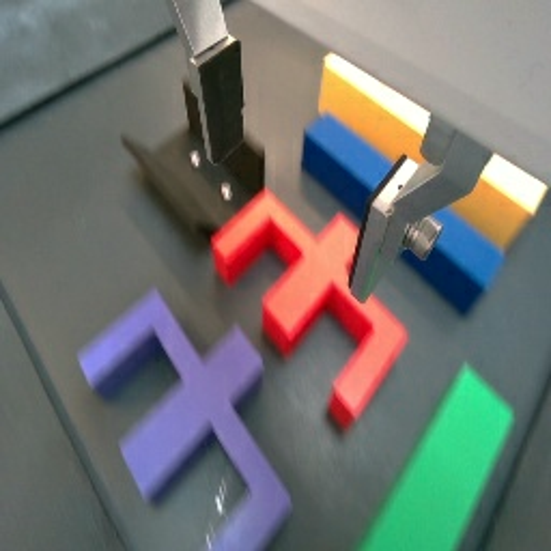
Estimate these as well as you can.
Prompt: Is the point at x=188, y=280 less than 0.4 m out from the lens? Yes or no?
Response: Yes.

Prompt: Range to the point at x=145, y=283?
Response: I'd say 30.5 cm.

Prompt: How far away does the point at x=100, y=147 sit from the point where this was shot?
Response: I'd estimate 37.8 cm.

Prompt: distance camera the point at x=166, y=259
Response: It's roughly 31.6 cm from the lens.

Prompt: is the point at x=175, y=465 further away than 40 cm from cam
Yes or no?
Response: No.

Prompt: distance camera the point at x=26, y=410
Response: The depth is 23.4 cm.

